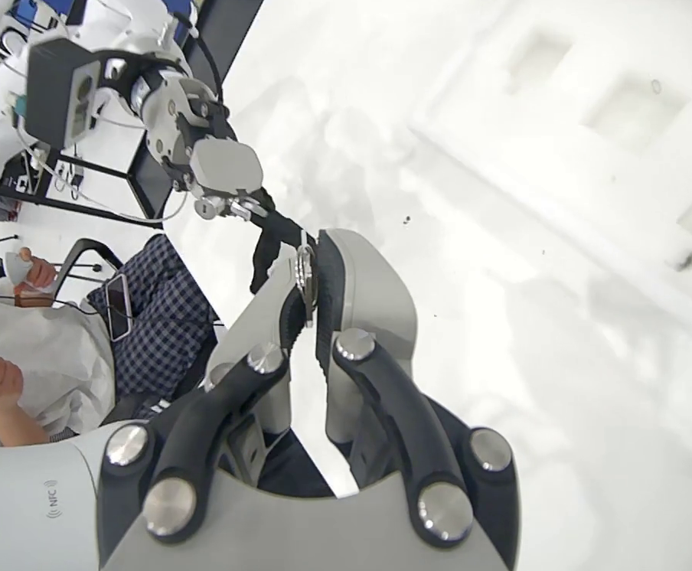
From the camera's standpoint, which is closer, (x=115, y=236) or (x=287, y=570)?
(x=287, y=570)

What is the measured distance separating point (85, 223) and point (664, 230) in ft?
9.72

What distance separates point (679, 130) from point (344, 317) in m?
0.31

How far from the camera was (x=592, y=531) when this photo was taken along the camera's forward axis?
0.953ft

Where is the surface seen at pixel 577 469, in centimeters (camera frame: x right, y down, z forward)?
(18.3, 14.6, 30.1)

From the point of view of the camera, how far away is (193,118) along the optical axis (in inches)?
10.83

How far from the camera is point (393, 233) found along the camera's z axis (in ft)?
1.35

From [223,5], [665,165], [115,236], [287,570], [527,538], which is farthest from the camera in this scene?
[115,236]

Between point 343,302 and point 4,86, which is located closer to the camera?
point 343,302

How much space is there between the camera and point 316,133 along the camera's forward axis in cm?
48.5

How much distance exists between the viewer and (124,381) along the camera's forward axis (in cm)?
79.1

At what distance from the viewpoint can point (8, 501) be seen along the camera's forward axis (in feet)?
1.02

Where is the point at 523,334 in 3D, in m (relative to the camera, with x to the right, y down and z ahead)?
(0.154, 0.043, 0.330)

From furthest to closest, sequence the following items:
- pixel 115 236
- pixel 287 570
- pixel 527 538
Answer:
pixel 115 236 → pixel 527 538 → pixel 287 570

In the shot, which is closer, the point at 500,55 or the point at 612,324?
the point at 612,324

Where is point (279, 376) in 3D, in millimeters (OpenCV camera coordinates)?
(-16, 21, 84)

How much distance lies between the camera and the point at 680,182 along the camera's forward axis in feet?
0.82

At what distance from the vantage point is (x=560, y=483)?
0.31 meters

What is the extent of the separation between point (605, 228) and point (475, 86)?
17.4 cm

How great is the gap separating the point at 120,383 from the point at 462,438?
0.91 metres

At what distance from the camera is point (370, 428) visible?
84 millimetres

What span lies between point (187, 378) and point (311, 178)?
1.993 feet

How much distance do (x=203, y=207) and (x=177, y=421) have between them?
24.8 centimetres
